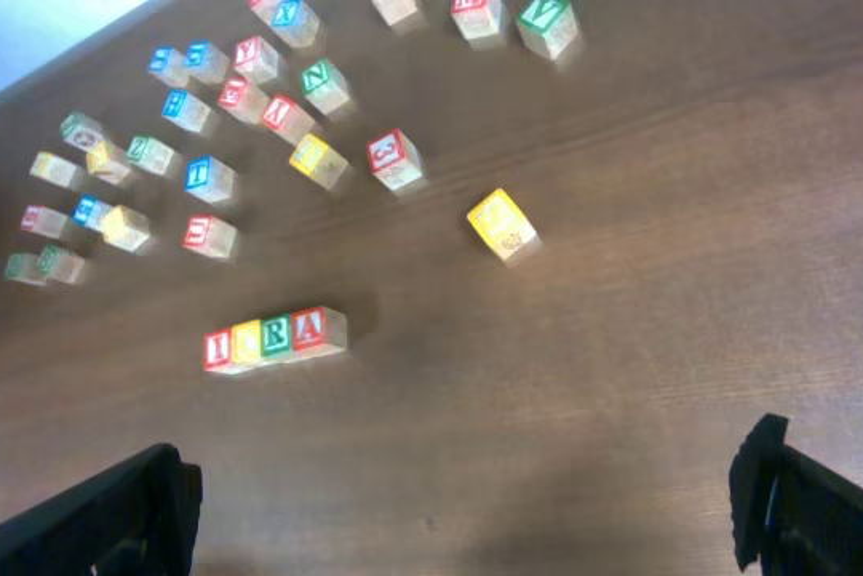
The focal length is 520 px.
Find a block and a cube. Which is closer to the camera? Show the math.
Block: at (501, 224), depth ≈ 34.4 cm
Cube: at (210, 237), depth ≈ 46.4 cm
Depths: 34.4 < 46.4
Closer: block
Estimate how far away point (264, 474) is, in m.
0.406
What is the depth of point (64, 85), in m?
0.715
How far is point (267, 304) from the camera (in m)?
0.451
